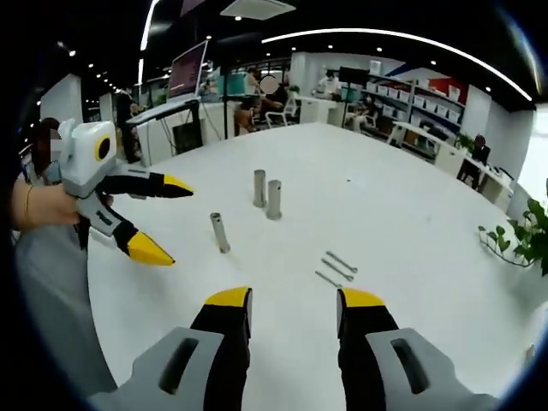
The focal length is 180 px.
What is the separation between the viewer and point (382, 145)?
76.3 centimetres

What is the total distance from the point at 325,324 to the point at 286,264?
9.4 cm

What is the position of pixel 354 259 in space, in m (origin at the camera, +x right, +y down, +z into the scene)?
(0.098, 0.072, 0.241)

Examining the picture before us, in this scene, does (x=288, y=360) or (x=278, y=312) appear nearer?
(x=288, y=360)

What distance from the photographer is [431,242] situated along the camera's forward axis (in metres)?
0.267

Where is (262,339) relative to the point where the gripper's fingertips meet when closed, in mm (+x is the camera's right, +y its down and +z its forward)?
(-28, 72, 25)

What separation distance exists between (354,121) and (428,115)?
2.134 m

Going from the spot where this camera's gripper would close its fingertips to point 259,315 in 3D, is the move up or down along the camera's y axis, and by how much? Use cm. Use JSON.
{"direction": "down", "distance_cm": 5.4}

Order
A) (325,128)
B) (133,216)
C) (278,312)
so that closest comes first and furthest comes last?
(278,312) → (133,216) → (325,128)

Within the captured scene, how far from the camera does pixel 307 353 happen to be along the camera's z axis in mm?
141

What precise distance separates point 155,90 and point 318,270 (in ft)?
18.078

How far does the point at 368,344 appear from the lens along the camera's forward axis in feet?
0.161

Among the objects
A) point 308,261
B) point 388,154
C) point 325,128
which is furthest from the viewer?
point 325,128

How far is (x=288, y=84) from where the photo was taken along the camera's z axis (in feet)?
16.076

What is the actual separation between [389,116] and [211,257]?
531.0 cm

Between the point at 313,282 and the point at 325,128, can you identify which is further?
the point at 325,128

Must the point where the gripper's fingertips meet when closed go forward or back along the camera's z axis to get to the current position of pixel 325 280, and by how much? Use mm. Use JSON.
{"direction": "forward", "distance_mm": 88}

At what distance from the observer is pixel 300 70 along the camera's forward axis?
4541 millimetres

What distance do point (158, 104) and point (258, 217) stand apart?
335.9cm

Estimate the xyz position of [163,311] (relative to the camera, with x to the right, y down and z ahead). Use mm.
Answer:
(-145, 122, 155)

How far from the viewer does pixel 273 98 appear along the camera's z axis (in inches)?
84.59

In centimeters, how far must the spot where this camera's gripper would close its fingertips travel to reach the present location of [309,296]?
8.4

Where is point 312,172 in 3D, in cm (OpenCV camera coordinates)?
(6.6, -9.2, 44.6)

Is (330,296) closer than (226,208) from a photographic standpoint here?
Yes

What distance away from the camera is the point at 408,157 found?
68.5 cm

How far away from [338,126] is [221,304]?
4068mm

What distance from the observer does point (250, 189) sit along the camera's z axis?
1.202ft
